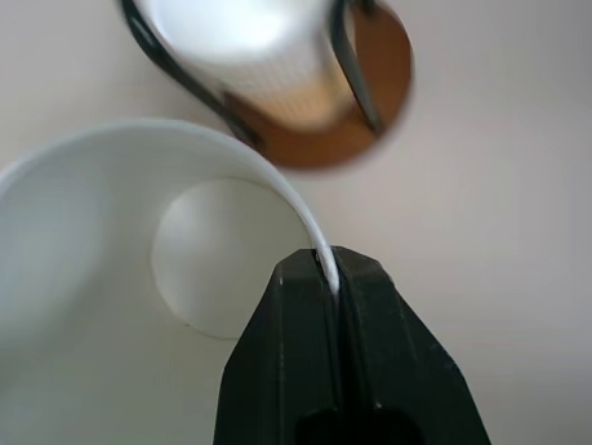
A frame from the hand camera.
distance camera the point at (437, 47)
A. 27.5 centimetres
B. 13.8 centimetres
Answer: A.
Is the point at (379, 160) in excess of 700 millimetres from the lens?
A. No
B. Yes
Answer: A.
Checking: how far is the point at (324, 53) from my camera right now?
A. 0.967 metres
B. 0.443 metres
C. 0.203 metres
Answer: C.
